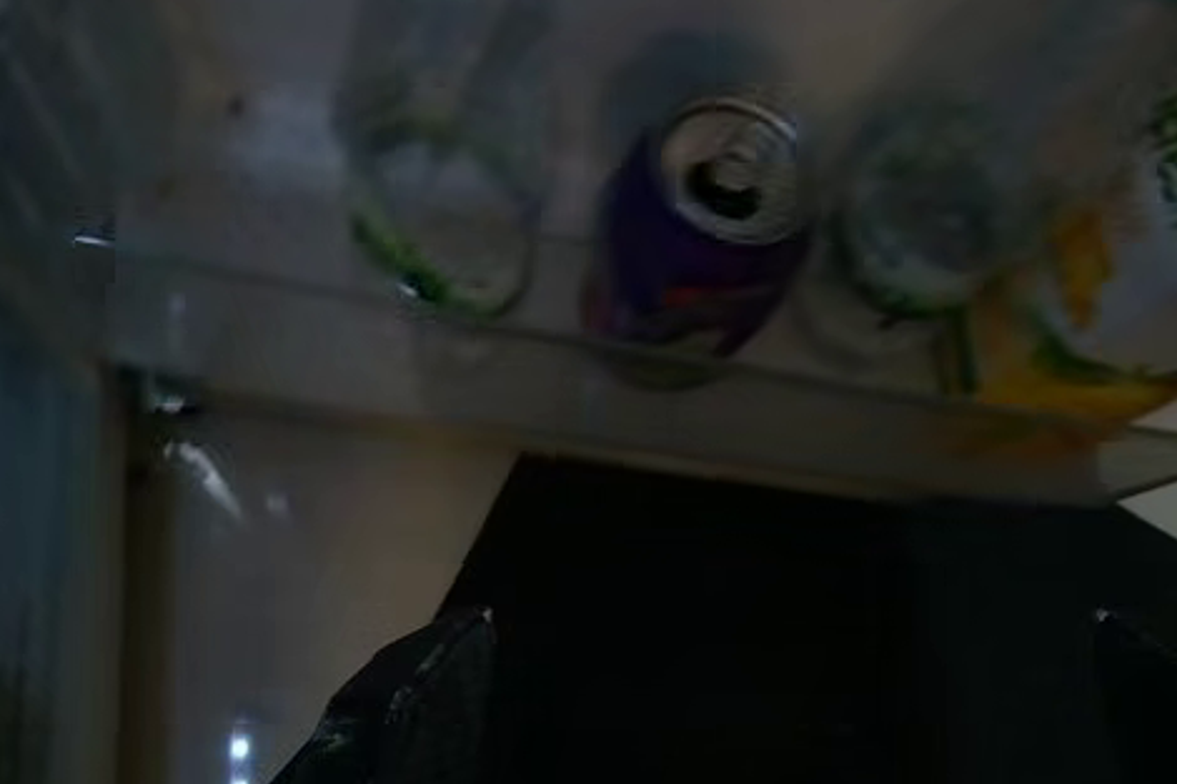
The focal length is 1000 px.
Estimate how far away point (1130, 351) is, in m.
0.319
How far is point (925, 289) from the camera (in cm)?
33.8
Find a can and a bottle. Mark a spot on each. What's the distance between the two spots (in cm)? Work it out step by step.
Can: pixel (702, 249), depth ~ 29.4 cm
Bottle: pixel (462, 8), depth ~ 25.4 cm
Offset across the image ~ 8.0 cm
Depth offset = 29.4 - 25.4 = 4.0 cm
Total distance = sqrt(offset across the image**2 + depth offset**2) = sqrt(8.0**2 + 4.0**2) = 8.9 cm
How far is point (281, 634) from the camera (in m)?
0.618
